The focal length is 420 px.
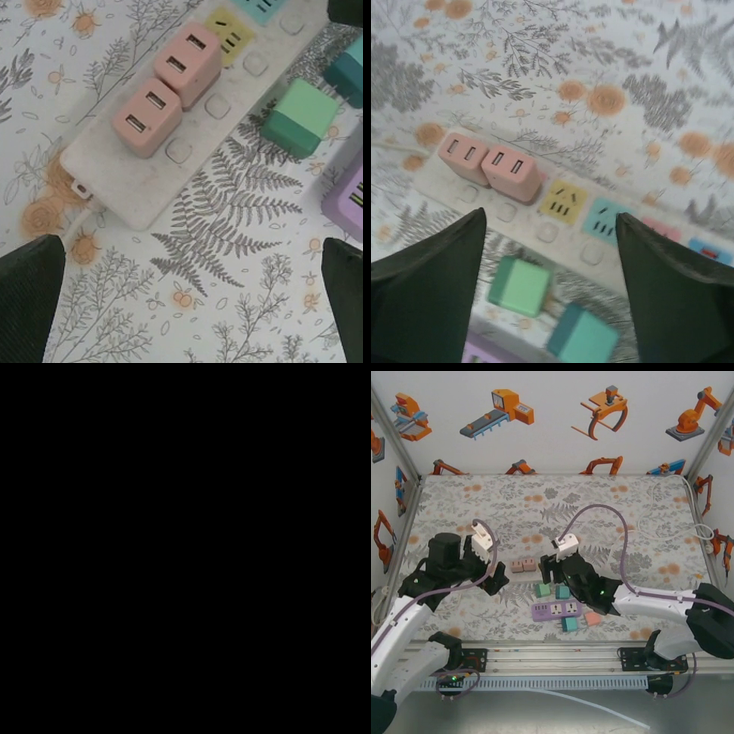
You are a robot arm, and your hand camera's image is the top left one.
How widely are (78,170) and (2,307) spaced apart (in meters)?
0.19

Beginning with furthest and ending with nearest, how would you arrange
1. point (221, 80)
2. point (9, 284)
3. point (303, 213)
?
point (303, 213), point (221, 80), point (9, 284)

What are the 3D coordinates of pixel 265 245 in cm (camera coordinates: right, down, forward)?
(6.4, 4.9, 31.5)

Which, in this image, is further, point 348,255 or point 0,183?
point 0,183

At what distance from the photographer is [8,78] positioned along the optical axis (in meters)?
0.33

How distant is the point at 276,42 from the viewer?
11.93 inches

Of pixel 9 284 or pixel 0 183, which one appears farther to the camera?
pixel 0 183

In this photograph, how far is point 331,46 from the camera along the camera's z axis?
0.34m

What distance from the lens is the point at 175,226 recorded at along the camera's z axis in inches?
12.41

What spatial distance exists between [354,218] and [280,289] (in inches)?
2.98

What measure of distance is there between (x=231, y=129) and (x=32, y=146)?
15.0cm

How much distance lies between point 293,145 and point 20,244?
213mm

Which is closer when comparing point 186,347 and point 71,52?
point 186,347

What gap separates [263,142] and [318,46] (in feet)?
0.30

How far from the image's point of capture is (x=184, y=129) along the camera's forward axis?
29.3 cm

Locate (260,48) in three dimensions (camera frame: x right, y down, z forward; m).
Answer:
(0.057, -0.095, 0.302)

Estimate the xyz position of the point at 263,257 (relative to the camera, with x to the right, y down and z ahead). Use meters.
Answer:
(0.061, 0.057, 0.314)

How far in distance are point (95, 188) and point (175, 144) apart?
0.06m

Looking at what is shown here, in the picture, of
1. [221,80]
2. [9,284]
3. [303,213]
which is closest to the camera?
[9,284]

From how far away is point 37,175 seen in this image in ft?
1.04

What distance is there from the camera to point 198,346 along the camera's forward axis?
30.5 centimetres

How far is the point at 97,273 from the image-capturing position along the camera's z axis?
1.015 feet

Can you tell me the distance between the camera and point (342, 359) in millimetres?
306
